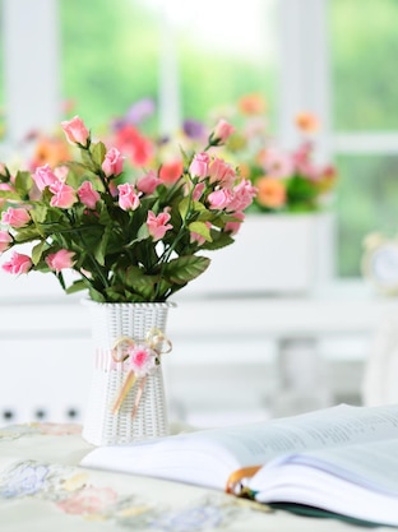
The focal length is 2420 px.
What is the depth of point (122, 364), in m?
2.296
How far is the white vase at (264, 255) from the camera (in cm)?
378.7
